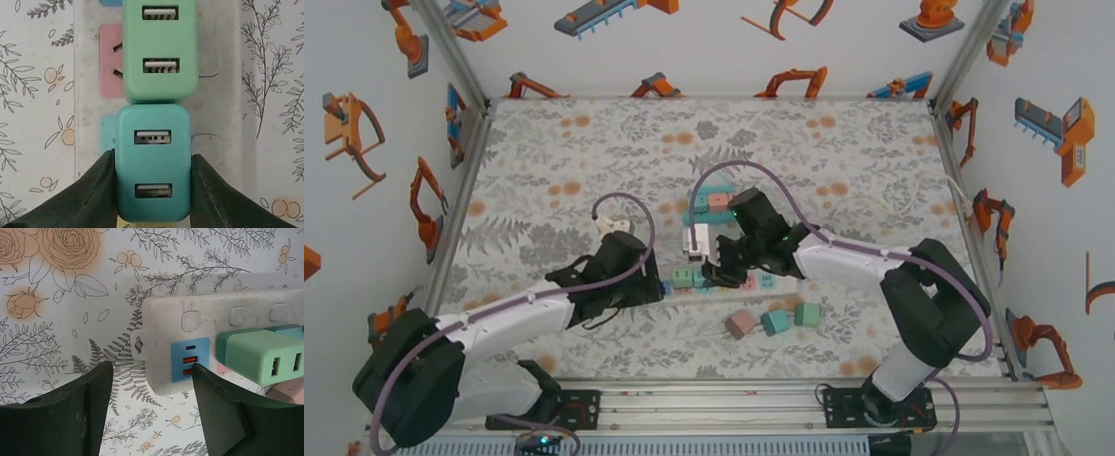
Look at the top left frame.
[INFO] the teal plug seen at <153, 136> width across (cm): 2.5
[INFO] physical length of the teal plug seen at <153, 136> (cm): 3.9
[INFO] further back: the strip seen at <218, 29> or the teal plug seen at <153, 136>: strip
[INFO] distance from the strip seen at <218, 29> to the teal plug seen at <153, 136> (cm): 7.3
